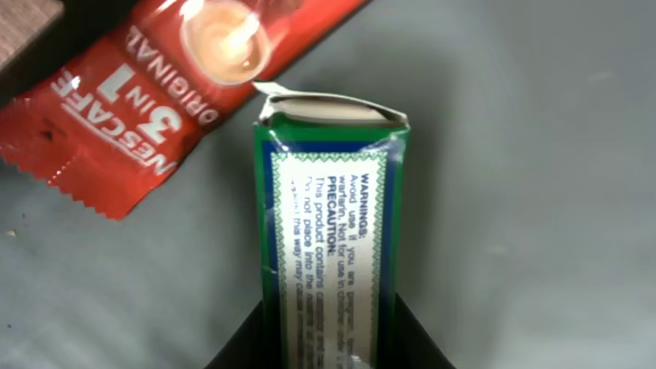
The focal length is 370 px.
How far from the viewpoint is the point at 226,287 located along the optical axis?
10.8 centimetres

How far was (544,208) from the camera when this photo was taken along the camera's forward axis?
0.109 m

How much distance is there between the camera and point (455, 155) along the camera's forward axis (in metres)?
0.103

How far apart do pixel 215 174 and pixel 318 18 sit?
4.7 centimetres

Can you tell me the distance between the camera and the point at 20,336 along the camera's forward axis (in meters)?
0.107

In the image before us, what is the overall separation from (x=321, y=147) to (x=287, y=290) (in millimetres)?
28

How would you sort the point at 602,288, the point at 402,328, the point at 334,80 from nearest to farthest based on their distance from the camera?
1. the point at 402,328
2. the point at 334,80
3. the point at 602,288

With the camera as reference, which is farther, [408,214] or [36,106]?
[408,214]

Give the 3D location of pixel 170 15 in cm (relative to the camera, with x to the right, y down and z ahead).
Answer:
(-3.3, -3.5, 7.7)

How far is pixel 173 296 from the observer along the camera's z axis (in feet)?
0.353

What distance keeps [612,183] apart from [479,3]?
6.7cm

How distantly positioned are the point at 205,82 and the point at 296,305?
5.2 centimetres

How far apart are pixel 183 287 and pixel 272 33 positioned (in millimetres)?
74

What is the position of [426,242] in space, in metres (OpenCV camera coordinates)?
(0.029, 0.017, 0.109)

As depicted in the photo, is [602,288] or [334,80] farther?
[602,288]

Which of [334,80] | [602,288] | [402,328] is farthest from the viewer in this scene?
[602,288]

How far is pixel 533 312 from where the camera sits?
118mm

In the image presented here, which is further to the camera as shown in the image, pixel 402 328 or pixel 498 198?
pixel 498 198

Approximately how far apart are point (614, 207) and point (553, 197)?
21 millimetres

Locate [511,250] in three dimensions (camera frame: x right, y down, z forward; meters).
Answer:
(0.056, 0.020, 0.112)

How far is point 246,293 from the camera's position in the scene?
109 mm

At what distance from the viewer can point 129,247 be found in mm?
103

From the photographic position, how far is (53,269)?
102mm
